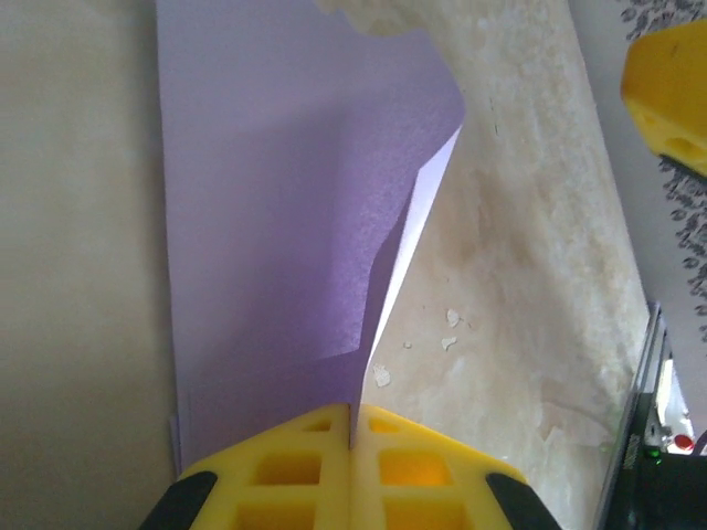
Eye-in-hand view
depth check: the surface at x=106, y=352 vs the surface at x=422, y=261, which is farther Answer: The surface at x=422, y=261.
depth check: the surface at x=396, y=409 vs the surface at x=624, y=369, which is farther Answer: The surface at x=624, y=369.
depth check: the surface at x=451, y=20 vs the surface at x=27, y=330, which is farther Answer: The surface at x=451, y=20.
Let me know the depth of the surface at x=600, y=304. I need it in cm. Answer: 32.5 cm.
Give me the direct distance from the surface at x=27, y=330 to the surface at x=422, y=261. I need it in cm. Answer: 11.5 cm.
